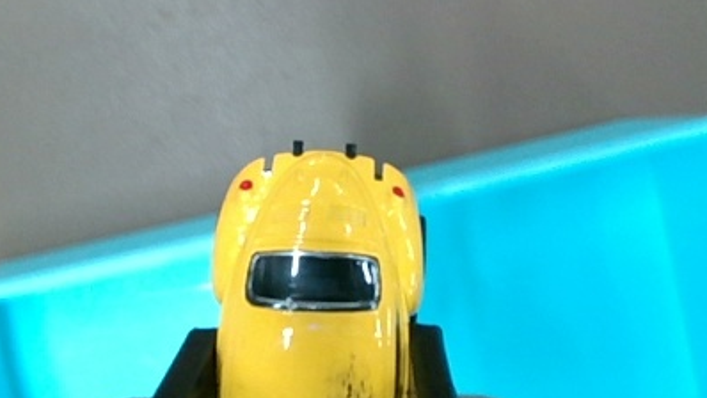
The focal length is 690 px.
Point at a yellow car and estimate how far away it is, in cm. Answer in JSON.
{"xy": [320, 254], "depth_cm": 13.5}
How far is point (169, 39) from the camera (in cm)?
28.1
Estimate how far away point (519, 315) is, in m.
0.290
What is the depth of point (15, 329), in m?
0.277
